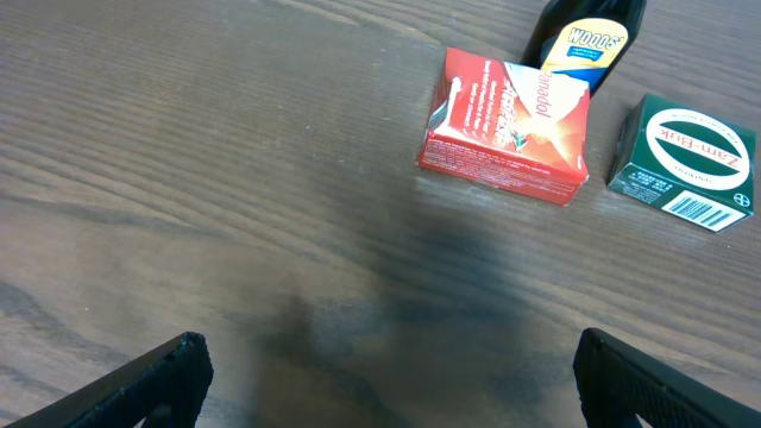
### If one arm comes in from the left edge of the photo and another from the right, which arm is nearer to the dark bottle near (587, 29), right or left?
right

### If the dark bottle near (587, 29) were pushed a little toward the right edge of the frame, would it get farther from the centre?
yes

